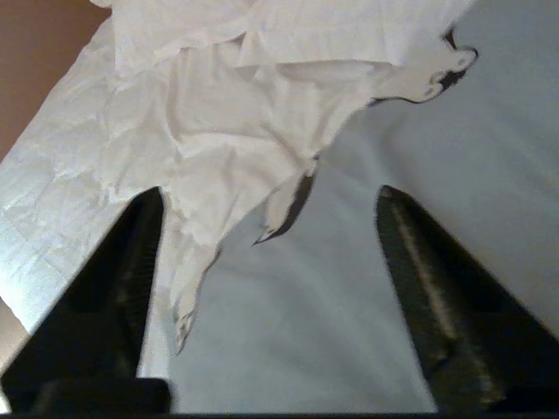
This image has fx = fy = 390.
farther item, the spot at (206, 144) vs the spot at (433, 53): the spot at (206, 144)
the spot at (194, 23) depth estimate: 0.783 metres
the spot at (12, 285) camera depth: 0.723 metres
depth order the spot at (259, 252) vs the spot at (197, 238) - farther: the spot at (197, 238)
the spot at (120, 12) distance to camera: 0.930 metres
